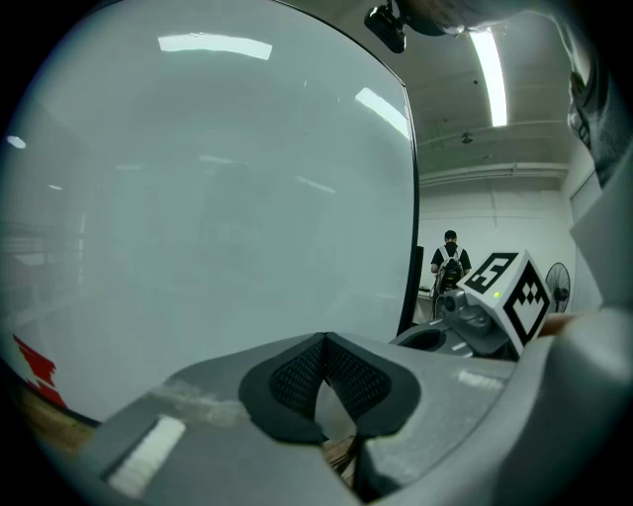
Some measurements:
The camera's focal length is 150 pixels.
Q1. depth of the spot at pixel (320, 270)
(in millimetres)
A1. 172 millimetres

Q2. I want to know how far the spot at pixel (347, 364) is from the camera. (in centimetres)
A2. 7.3 centimetres

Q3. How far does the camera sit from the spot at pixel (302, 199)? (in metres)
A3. 0.154 metres

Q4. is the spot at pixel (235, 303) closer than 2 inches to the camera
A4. no

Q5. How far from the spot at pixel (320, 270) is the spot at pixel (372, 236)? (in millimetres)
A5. 95 millimetres

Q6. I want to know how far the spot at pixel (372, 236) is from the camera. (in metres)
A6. 0.209 metres

